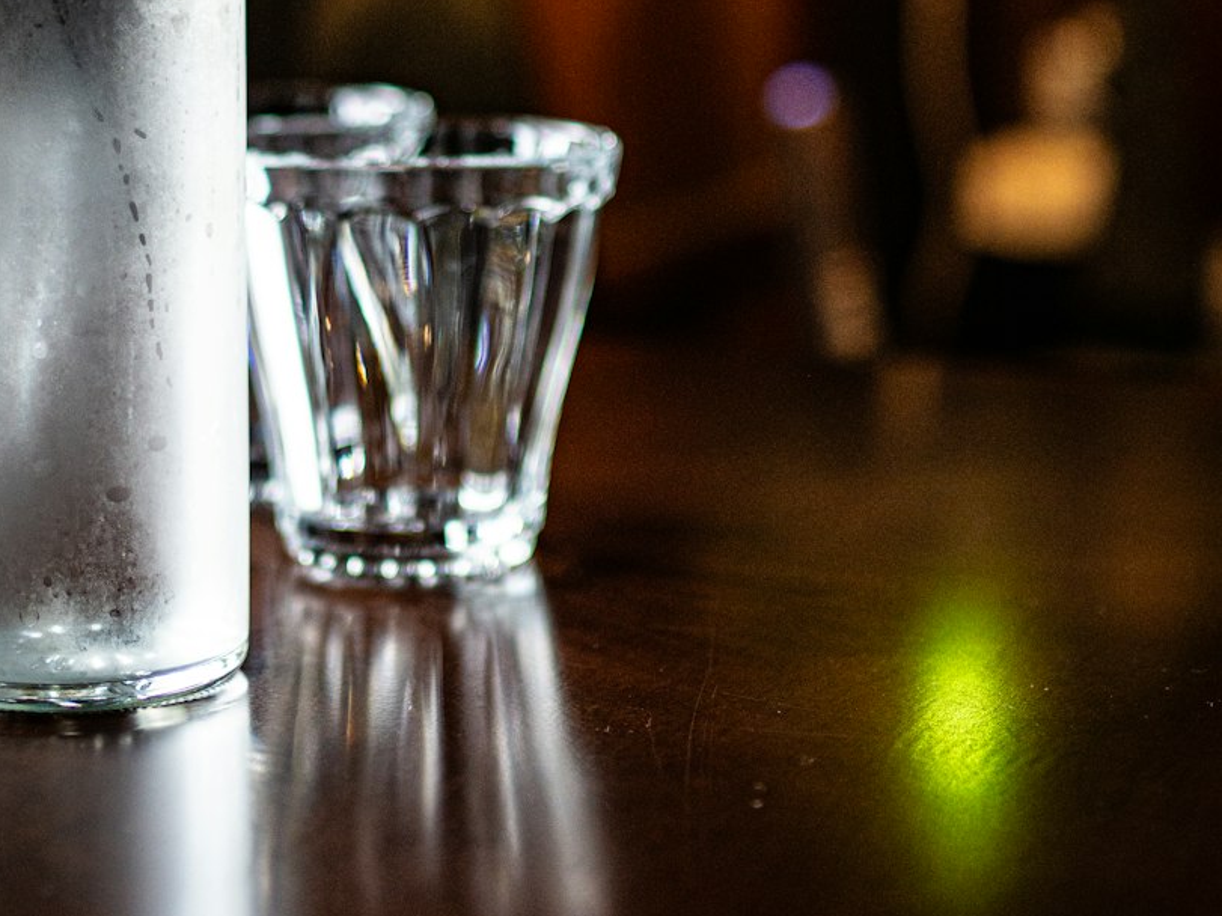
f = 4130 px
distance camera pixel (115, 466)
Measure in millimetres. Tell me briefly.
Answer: Approximately 721 millimeters.
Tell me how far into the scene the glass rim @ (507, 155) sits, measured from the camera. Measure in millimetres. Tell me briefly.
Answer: That's 886 millimeters.
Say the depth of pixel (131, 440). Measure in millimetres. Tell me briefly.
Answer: That's 722 millimeters.
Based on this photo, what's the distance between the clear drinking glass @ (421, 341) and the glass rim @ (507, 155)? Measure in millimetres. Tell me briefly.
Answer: About 62 millimeters.
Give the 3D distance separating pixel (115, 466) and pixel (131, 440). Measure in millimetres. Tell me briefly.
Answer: 5 millimeters or so.
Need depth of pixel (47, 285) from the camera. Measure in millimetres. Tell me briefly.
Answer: About 717 millimeters from the camera.
